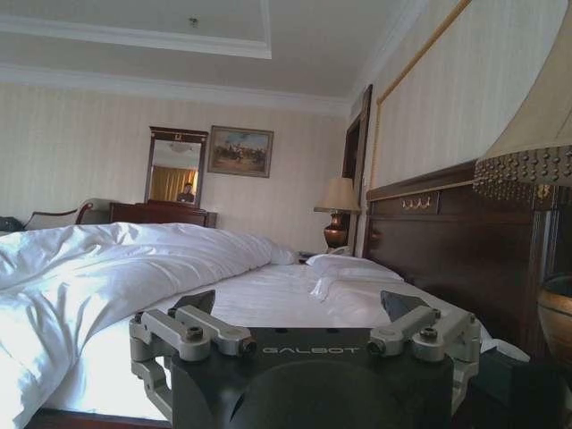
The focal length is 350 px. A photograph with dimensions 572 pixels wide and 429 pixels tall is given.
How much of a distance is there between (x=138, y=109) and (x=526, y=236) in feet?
15.011

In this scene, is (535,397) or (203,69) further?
(203,69)

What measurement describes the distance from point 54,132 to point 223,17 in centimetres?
288.8

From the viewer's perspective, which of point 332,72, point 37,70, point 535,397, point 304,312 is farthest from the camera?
point 37,70

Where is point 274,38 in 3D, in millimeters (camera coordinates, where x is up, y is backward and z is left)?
(1611, -3147, 66)

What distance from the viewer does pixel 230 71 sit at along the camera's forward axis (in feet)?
12.874

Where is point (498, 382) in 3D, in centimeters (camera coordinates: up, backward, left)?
(-32.6, -68.0, -42.4)

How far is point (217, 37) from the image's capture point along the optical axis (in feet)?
11.252

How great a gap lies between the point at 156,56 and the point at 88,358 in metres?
3.634

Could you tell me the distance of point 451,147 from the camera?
1558 millimetres

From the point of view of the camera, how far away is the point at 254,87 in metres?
4.352

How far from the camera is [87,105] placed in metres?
4.487

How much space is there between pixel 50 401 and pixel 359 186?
2890 mm

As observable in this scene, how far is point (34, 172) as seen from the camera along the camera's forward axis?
447.9cm

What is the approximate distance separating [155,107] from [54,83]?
133.5cm

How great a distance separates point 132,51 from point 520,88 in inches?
146.23

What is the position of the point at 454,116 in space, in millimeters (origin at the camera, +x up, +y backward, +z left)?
(452, -1563, -774)

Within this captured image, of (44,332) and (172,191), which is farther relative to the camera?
(172,191)

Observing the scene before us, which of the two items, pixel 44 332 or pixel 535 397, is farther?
pixel 44 332

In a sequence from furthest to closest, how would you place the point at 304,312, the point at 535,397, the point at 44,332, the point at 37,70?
the point at 37,70, the point at 304,312, the point at 44,332, the point at 535,397

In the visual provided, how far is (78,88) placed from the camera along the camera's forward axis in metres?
4.485

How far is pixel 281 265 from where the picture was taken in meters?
2.415

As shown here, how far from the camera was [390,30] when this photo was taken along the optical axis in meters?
2.745
